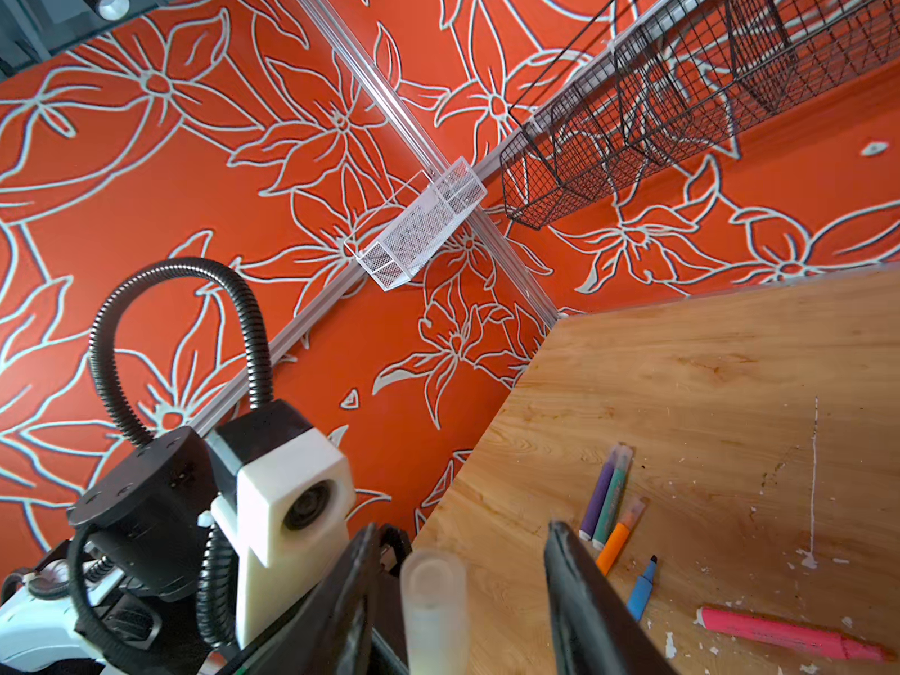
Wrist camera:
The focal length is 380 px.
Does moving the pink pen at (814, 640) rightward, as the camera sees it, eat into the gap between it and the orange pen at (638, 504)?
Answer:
No.
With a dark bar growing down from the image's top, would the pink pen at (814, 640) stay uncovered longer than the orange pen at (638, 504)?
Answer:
Yes.
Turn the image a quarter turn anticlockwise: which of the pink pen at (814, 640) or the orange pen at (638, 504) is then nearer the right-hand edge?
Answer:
The pink pen.
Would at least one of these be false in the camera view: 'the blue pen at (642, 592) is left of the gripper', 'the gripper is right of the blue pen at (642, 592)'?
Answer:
Yes.
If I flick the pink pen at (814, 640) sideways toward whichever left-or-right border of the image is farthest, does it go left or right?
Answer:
Left.
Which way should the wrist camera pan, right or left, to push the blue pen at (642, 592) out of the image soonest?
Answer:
Left.
